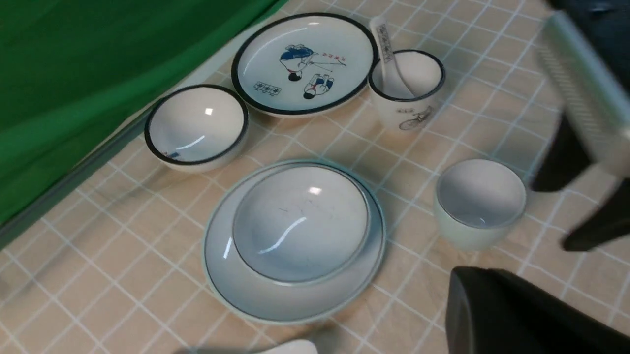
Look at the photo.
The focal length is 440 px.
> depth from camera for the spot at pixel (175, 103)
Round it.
50 centimetres
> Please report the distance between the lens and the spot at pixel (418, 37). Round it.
60 centimetres
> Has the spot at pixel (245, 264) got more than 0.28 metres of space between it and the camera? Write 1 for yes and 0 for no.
1
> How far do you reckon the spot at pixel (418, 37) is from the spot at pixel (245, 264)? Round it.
39 centimetres
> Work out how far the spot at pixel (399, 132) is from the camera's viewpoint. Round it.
49 centimetres
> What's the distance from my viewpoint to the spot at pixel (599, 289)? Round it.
39 centimetres
